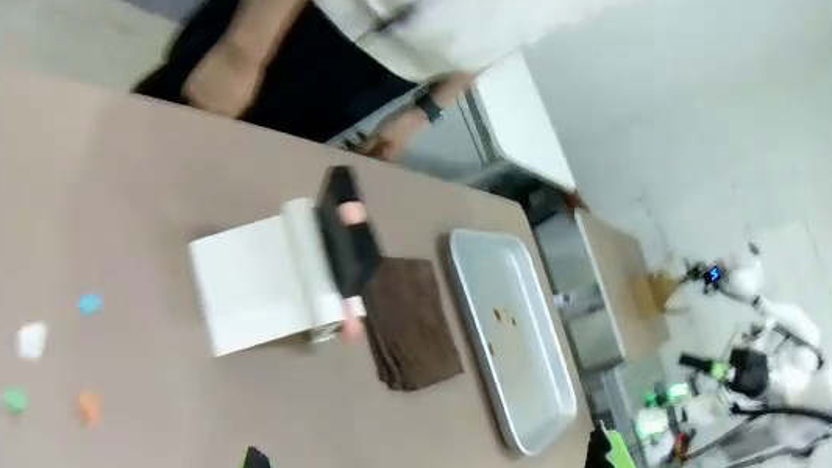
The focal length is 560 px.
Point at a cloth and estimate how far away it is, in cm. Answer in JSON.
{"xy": [412, 345], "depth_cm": 67.7}
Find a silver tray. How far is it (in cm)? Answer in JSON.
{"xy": [500, 290], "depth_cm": 97.2}
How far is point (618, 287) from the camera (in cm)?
239.7
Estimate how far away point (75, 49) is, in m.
1.33
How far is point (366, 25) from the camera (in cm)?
66.4
